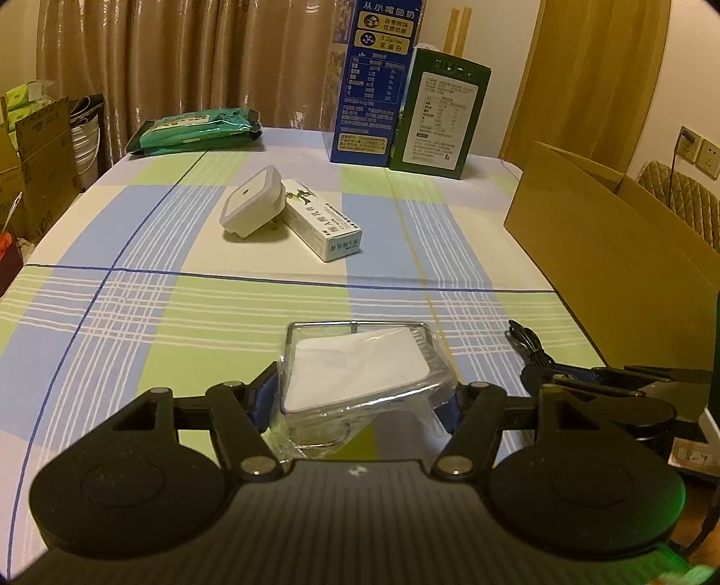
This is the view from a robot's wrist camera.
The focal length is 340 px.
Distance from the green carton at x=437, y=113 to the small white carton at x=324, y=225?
28.4 centimeters.
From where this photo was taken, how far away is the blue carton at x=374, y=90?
40.8 centimeters.
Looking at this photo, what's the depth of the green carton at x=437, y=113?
43.2 centimeters.
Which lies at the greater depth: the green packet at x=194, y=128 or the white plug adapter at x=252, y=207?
The green packet.
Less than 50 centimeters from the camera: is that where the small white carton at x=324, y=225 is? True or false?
True.
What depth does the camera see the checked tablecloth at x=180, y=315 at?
21.8 centimeters.
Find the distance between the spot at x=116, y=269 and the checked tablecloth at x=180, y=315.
9.1 centimeters.
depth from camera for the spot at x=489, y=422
7.6 centimeters.
